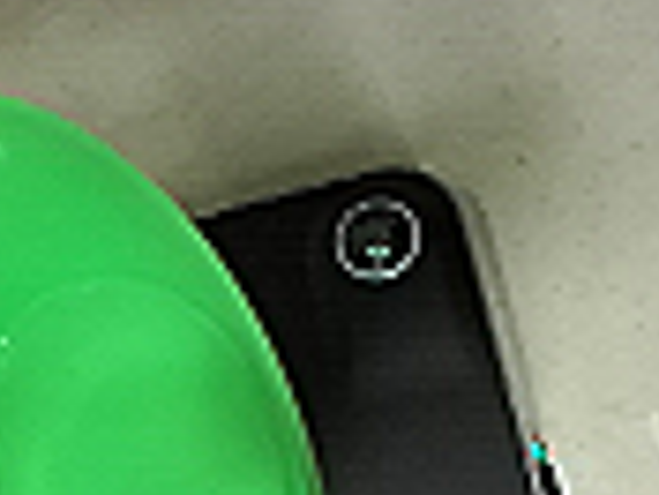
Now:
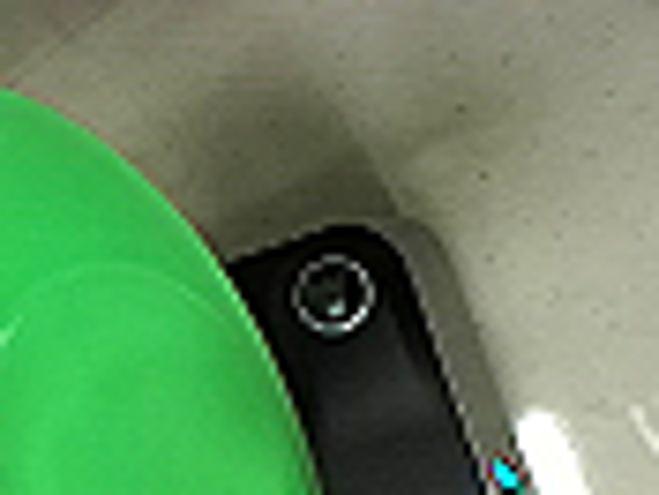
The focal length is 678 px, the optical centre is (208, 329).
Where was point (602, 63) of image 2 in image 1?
[656, 55]
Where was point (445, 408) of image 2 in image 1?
[490, 371]
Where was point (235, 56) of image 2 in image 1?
[275, 13]
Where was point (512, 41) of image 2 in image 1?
[566, 24]
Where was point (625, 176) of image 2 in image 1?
out of view
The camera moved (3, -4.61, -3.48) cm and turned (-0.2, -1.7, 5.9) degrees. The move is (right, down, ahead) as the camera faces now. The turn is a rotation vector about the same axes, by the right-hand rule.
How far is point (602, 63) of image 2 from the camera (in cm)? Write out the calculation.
In image 1: (656, 55)
Lens distortion: small
Corrected for the turn = (656, 55) rotated by (0.2, 1.7, -5.9) degrees = (655, 0)
Disparity in y = 0 - 63 = -63 px
Pixels from centre = 0 - 329 = -329 px
Depth = (focal length · move down - pixels from centre · move ahead) / disparity = (678 · (-4.61) - (-329) · (-3.48)) / (-63) = (-3125.58 - 1144.92) / (-63) = -4270.5 / (-63) = 67.8 cm
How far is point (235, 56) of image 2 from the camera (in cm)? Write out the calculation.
In image 1: (275, 13)
Lens distortion: small
Corrected for the turn = (275, 13) rotated by (0.2, 1.7, -5.9) degrees = (262, 3)
Disparity in y = 3 - 56 = -53 px
Pixels from centre = 3 - 329 = -326 px
Depth = (focal length · move down - pixels from centre · move ahead) / disparity = (678 · (-4.61) - (-326) · (-3.48)) / (-53) = (-3125.58 - 1134.48) / (-53) = -4260.06 / (-53) = 80.4 cm
